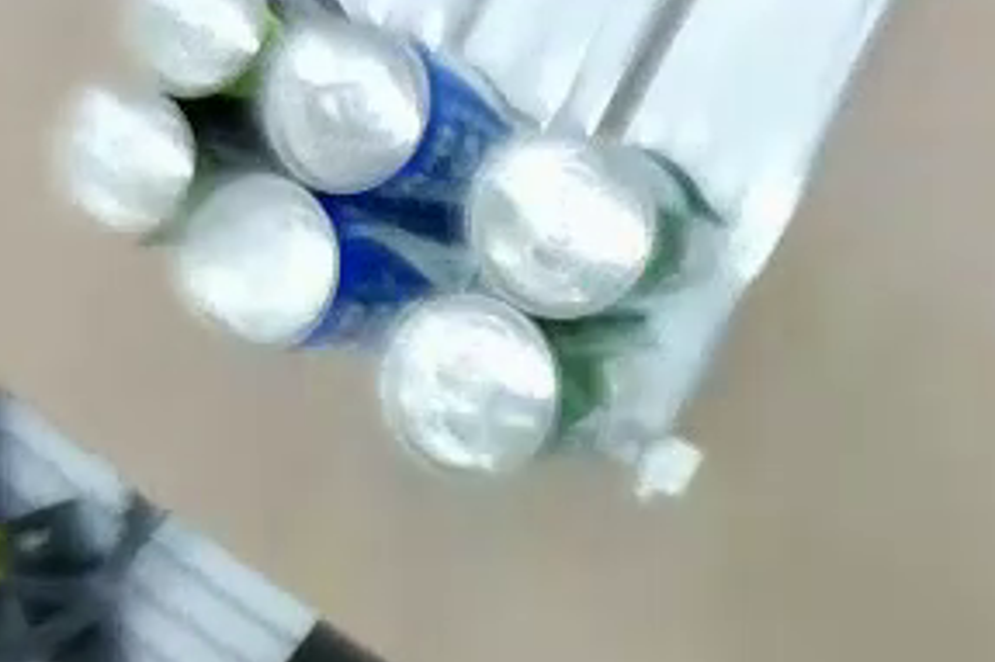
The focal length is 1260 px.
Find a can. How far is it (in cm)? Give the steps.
Location: (282, 265)
Edge pixels: (277, 343), (342, 201)
Size in pixels = sqrt((342 - 277)^2 + (343 - 201)^2) = 156 px
Actual size: about 4.5 cm
Depth = focal length * actual size / size in pixels = 1260 * 4.5 / 156 = 36.3 cm
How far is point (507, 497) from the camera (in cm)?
49.1
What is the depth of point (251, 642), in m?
0.688
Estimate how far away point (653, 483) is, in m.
0.468
